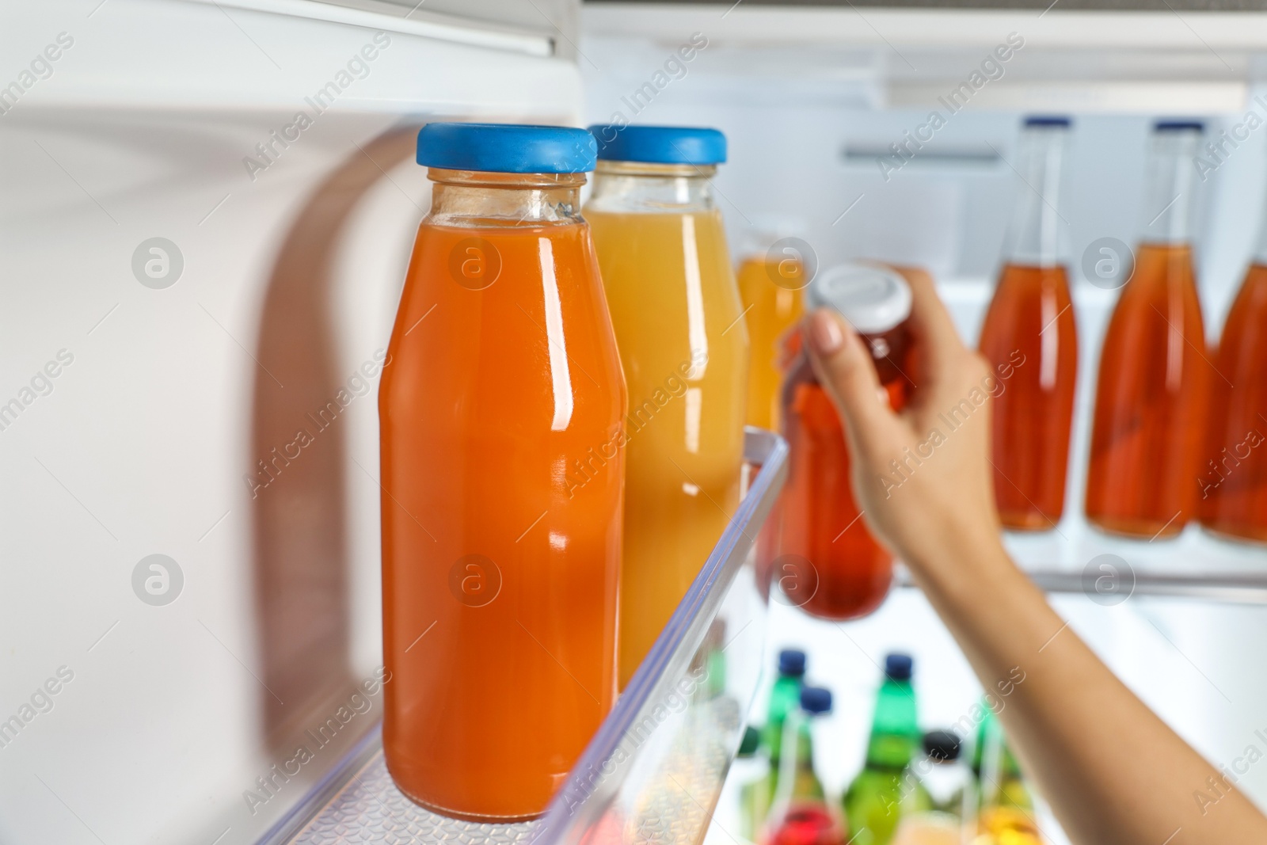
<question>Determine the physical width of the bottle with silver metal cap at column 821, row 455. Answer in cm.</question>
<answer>5.9 cm</answer>
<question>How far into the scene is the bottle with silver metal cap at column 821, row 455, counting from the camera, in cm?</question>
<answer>63.7 cm</answer>
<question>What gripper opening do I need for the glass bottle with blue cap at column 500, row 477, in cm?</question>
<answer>6.2 cm</answer>
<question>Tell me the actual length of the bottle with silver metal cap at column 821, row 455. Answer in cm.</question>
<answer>16.6 cm</answer>
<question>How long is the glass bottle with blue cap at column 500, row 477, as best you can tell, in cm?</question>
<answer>17.9 cm</answer>
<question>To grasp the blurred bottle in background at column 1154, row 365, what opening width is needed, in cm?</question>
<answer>6.0 cm</answer>
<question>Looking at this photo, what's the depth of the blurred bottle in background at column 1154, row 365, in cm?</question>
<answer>70.7 cm</answer>
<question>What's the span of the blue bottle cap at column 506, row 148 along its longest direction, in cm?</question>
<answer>4.3 cm</answer>
